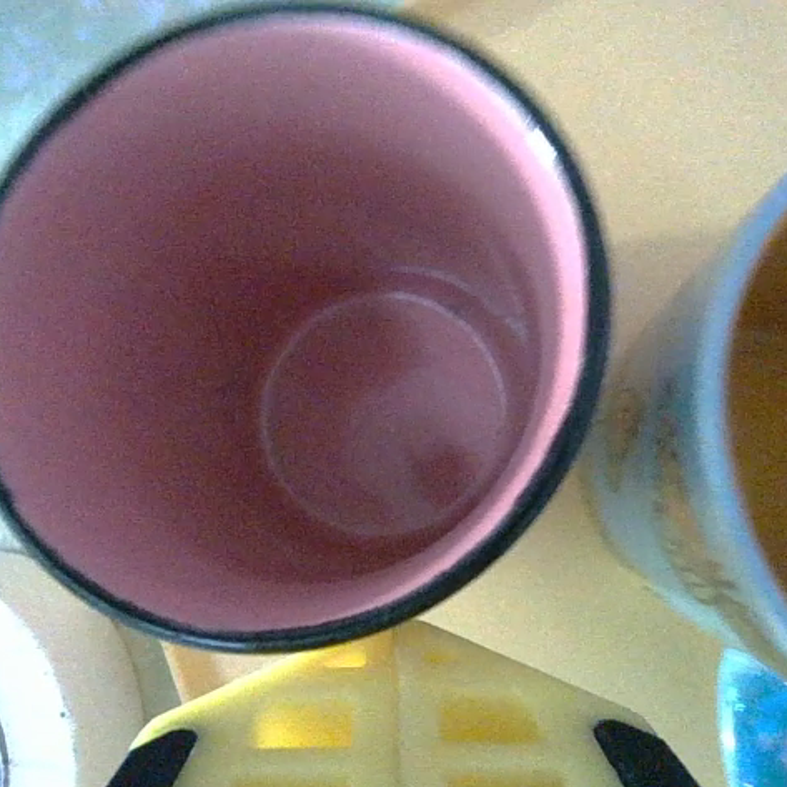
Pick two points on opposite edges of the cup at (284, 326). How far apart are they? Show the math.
Physical size ≈ 8.4 cm
Edges: (19, 532), (547, 122)
Size in the image = √((547 − 19)² + (532 − 122)²) = 668 px
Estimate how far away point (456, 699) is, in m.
0.070
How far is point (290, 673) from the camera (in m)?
0.075
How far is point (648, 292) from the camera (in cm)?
19.0
